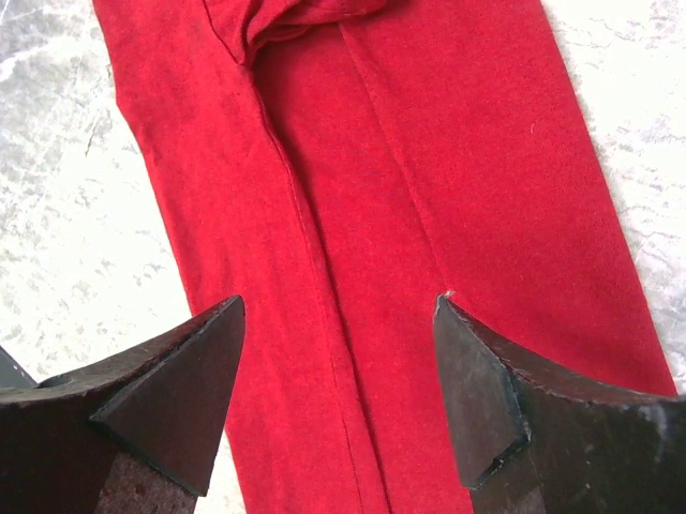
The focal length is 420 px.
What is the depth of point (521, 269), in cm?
22.1
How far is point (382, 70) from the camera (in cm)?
23.0
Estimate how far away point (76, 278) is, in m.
0.361
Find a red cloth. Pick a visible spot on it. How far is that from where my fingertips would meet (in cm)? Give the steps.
Where the fingertips would meet: pixel (336, 307), depth ≈ 14.9 cm
Red cloth: pixel (354, 166), depth ≈ 24.6 cm
Forward = object depth - fingertip depth = 24.6 - 14.9 = 9.7 cm
Right of the fingertips ≈ 0.7 cm
Down from the fingertips ≈ -7.0 cm
Total distance = √(forward² + right² + down²) = √(9.7² + 0.7² + (-7.0)²) = 12.0 cm
